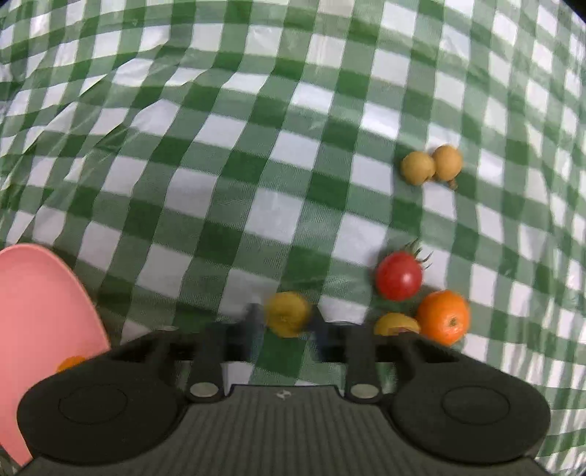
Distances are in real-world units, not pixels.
distance pixel column 416, row 291 and pixel column 412, row 235
Tell me briefly.
Answer: 44 mm
depth of pixel column 288, row 186
Tell me briefly.
Answer: About 186 mm from the camera.
the depth at pixel column 107, row 244? Tell me briefly.
Answer: The depth is 167 mm.
Can you tell how far pixel column 134, row 50 is from the camera? Tell me briefly.
Answer: About 201 mm.
What's the camera depth reading for pixel column 431, row 39? Tell me briefly.
Answer: Approximately 174 mm.
What's the distance to pixel column 412, row 235 from the camera position? Tell me briefly.
Answer: Depth: 184 mm.
Say the depth of pixel column 416, row 291. Tell me briefly.
Answer: Its depth is about 160 mm.
